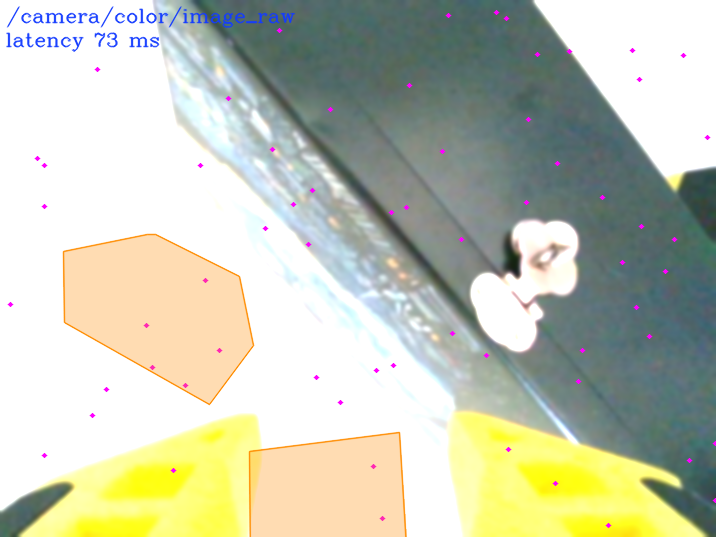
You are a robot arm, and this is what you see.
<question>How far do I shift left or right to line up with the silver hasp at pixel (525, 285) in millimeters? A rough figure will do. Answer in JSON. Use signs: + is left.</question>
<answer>{"left_mm": -44}</answer>
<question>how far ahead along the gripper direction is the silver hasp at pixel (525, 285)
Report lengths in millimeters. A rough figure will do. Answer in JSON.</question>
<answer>{"answer_mm": 32}</answer>
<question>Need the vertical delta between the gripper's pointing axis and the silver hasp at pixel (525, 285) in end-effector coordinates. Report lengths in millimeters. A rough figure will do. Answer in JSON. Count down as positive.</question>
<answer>{"down_mm": -19}</answer>
